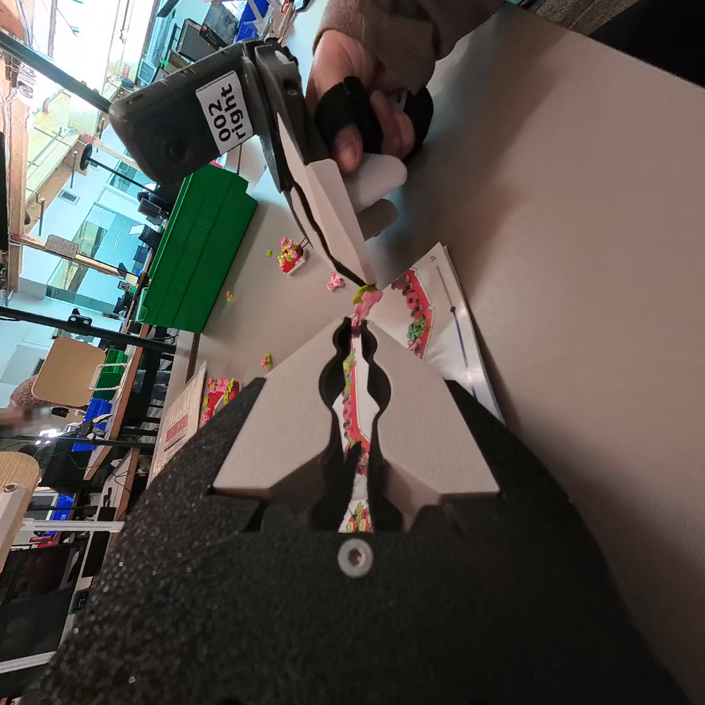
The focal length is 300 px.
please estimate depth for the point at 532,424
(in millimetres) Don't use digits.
one hundred fourteen millimetres

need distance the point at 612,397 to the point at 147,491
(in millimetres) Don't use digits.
one hundred thirty-seven millimetres

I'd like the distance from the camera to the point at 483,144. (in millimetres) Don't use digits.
one hundred seventy-three millimetres

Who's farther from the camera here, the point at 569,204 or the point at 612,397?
the point at 569,204

